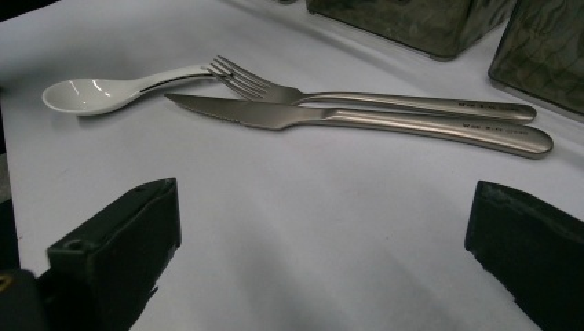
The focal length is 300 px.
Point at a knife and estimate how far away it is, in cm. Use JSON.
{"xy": [518, 139], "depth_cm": 14.3}
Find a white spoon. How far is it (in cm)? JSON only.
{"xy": [86, 97], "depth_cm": 22.1}
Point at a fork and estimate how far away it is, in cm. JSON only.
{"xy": [254, 87], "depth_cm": 21.0}
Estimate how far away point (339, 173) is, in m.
0.154
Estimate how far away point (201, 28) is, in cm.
29.8
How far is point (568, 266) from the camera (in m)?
0.058
